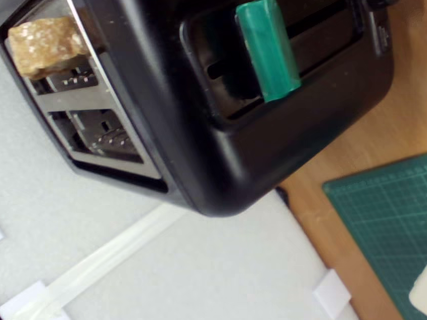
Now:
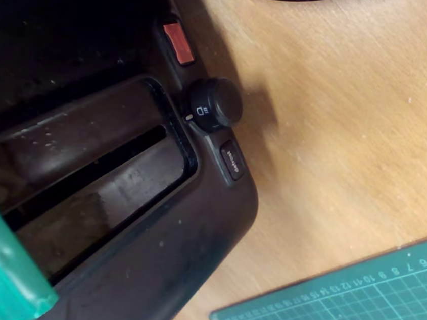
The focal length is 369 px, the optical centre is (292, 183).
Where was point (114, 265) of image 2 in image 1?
[312, 88]
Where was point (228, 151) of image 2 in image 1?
[383, 28]
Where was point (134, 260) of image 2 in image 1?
[321, 90]
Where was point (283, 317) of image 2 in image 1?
[386, 188]
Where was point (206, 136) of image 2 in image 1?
[371, 12]
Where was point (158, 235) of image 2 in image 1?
[334, 79]
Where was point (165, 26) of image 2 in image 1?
out of view
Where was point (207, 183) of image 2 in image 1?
[365, 50]
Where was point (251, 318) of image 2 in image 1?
[358, 189]
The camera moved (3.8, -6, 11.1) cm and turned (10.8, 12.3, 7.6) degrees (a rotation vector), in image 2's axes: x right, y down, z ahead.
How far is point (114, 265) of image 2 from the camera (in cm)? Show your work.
Match in image 1: (312, 88)
Lens distortion: small
With the camera's turn undone = (312, 88) rotated by (-10.8, -12.3, -7.6) degrees = (225, 162)
Parallax in x = 225 - 114 = 111 px
Pixels from centre = 225 - 292 = -67 px
Depth = (focal length * move right - pixels from centre * move ahead) / parallax = (369 * 3.8 - (-67) * 11.1) / 111 = (1402.2 - (-743.7)) / 111 = 2145.9 / 111 = 19.3 cm
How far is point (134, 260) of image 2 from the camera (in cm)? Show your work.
Match in image 1: (321, 90)
Lens distortion: small
With the camera's turn undone = (321, 90) rotated by (-10.8, -12.3, -7.6) degrees = (234, 163)
Parallax in x = 234 - 134 = 100 px
Pixels from centre = 234 - 292 = -58 px
Depth = (focal length * move right - pixels from centre * move ahead) / parallax = (369 * 3.8 - (-58) * 11.1) / 100 = (1402.2 - (-643.8)) / 100 = 2046 / 100 = 20.5 cm
